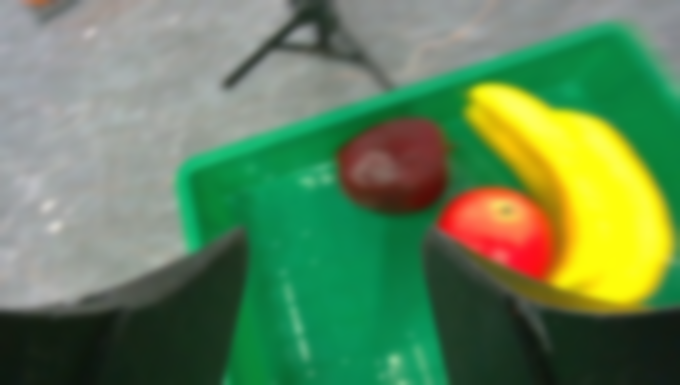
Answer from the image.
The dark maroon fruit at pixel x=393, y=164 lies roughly 10.6 cm from the fingertips.
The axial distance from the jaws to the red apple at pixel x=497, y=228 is 3.5 cm.
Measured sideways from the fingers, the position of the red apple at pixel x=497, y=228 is 9.9 cm right.
